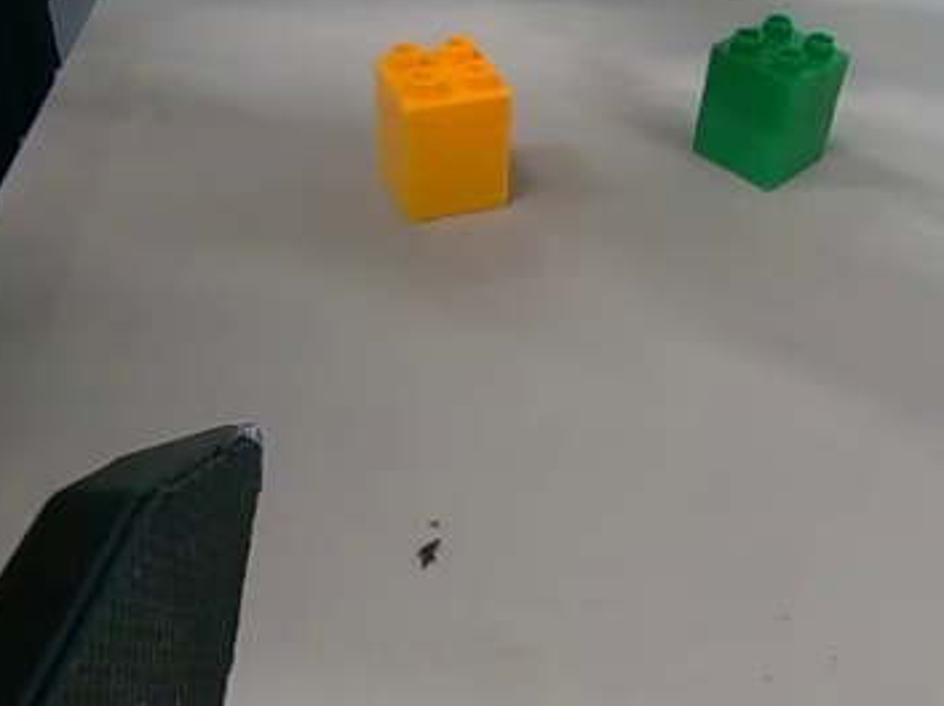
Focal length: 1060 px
[request] To guard the yellow-orange cube at pixel (445,102) against a sideways collision with the small green studded plastic cube at pixel (771,86), on which side of the yellow-orange cube at pixel (445,102) should a bumper go, left or right?
[reply] right
[request] In a mirrored, selfie-style preview of this shot, which way from the yellow-orange cube at pixel (445,102) is the small green studded plastic cube at pixel (771,86): left or right?
[reply] left
